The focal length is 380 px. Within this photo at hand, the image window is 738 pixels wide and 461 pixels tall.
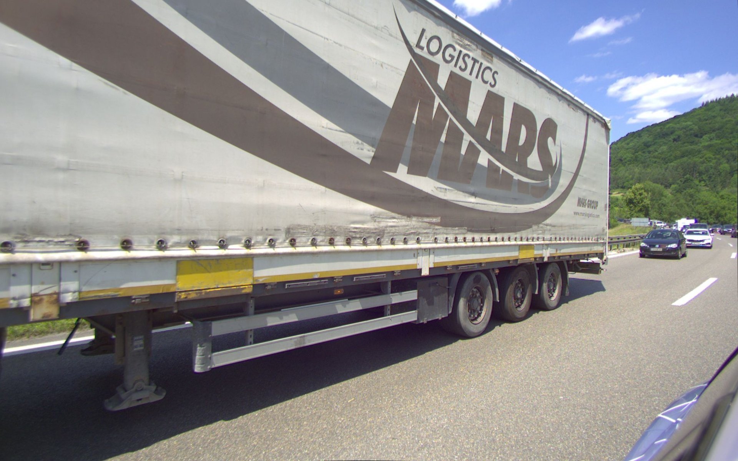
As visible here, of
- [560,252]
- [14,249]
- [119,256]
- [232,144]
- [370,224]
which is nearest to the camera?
[14,249]

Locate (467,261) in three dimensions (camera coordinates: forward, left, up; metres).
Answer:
(4.93, -1.34, -0.44)

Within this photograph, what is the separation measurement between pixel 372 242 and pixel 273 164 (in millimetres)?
1232

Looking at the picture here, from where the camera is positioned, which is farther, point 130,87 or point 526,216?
point 526,216

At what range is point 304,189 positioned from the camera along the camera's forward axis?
10.6ft

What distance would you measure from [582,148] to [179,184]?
7.54 metres

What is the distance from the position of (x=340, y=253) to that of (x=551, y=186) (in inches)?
188

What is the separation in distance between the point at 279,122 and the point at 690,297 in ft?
30.5

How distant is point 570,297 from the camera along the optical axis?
26.4 feet

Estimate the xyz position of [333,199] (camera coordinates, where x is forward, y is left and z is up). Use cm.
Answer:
(346, 27, 23)

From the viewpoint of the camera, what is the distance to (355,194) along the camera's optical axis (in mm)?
3620

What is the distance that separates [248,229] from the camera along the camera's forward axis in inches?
114

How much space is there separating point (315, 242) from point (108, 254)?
59.6 inches

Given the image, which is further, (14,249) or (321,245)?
(321,245)

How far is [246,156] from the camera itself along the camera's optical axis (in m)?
2.91

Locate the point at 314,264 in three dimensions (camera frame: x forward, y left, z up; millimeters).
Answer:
(3320, 426, -325)

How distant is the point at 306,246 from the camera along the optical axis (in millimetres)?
3232

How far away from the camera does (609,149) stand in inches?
345

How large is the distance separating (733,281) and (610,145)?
18.7 feet

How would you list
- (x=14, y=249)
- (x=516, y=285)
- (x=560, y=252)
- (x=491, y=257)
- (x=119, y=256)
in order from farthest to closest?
(x=560, y=252) → (x=516, y=285) → (x=491, y=257) → (x=119, y=256) → (x=14, y=249)

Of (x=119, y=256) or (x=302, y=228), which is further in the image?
(x=302, y=228)

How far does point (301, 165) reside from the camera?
321cm

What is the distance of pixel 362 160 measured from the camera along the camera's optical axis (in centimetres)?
369
